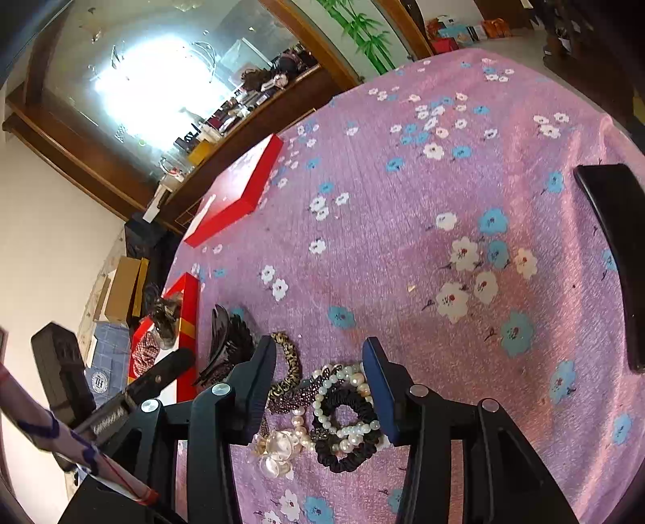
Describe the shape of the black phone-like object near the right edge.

Flat, elongated rectangle

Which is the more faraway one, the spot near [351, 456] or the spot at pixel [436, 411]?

the spot near [351, 456]

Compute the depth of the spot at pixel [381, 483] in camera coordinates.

11.2 centimeters

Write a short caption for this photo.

Robot gripper reaching toward hair accessories on floral cloth

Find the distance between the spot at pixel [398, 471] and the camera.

11.2 centimeters

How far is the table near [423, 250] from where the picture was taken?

17.8 centimeters

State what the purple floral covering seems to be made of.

It seems to be made of woven fabric.

